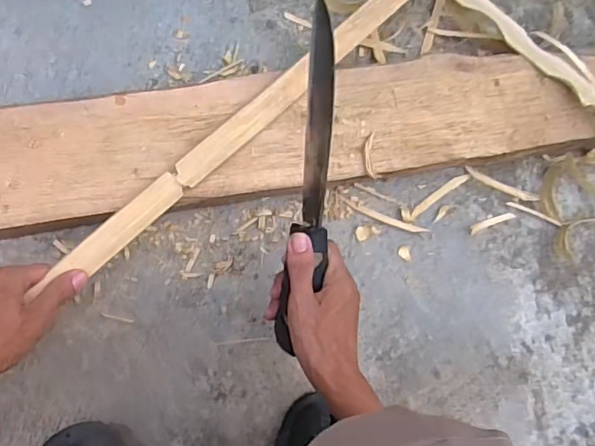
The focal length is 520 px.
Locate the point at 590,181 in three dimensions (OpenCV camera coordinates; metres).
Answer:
(0.349, -0.047, 0.721)

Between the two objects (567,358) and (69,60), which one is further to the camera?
(567,358)

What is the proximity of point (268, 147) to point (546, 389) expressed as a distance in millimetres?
443

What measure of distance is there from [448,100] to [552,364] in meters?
0.341

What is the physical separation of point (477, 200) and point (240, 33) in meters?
0.341

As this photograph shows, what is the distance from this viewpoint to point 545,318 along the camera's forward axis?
0.682 m

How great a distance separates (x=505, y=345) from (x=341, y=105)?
1.132 feet

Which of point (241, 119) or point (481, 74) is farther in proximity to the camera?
point (481, 74)

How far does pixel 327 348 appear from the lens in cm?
45.1

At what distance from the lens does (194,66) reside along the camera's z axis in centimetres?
57.6

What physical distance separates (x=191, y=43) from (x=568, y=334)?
1.851 ft

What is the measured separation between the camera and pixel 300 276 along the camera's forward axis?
18.09 inches

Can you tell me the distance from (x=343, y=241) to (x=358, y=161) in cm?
9.5

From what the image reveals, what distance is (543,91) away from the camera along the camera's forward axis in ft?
2.124

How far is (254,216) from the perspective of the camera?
22.72 inches

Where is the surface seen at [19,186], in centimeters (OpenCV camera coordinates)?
(-26.2, -3.4, 45.4)

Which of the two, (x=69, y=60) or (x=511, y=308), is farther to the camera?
(x=511, y=308)

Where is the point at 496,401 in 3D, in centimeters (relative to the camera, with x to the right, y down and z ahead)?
(22.3, 21.1, 64.8)

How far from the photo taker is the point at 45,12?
20.96 inches

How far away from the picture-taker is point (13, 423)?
470 millimetres

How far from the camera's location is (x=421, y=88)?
1.969 feet
